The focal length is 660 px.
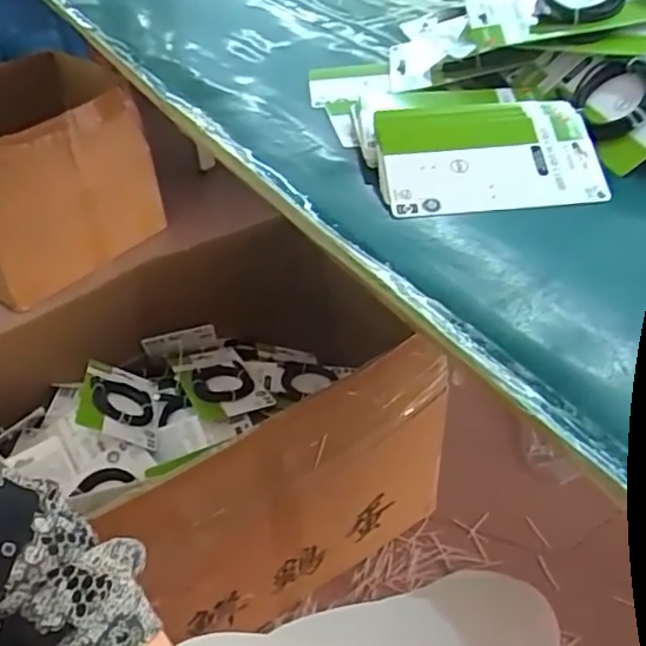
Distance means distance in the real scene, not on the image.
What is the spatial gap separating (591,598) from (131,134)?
4.810 ft

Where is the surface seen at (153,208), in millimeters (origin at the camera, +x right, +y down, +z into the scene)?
(-482, -328, 1872)

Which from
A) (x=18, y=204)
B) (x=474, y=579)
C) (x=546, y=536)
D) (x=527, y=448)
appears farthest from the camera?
(x=18, y=204)

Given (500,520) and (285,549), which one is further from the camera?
(500,520)

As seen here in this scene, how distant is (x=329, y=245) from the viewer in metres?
0.520

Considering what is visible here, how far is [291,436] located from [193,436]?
150 mm

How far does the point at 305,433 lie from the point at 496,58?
0.467m

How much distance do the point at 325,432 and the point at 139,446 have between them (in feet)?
0.738

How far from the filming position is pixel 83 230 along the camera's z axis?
1651 mm

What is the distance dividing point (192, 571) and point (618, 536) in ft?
2.450

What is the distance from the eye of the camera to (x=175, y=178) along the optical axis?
6.677 ft

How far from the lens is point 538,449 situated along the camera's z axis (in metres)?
1.266

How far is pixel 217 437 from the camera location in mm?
838

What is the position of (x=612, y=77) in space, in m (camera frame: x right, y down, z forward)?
(0.279, -0.237, 0.633)

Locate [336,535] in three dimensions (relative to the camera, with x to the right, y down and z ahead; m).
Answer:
(0.020, 0.312, 0.962)

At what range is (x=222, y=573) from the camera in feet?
2.643

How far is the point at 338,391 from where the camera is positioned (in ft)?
2.503

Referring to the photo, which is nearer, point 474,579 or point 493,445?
point 474,579

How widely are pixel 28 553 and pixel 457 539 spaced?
3.089 feet

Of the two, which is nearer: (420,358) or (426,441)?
(420,358)

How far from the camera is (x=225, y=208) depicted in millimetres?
2021

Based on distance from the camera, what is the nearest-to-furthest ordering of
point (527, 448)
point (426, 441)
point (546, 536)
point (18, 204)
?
point (426, 441) < point (546, 536) < point (527, 448) < point (18, 204)

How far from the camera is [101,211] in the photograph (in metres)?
1.729
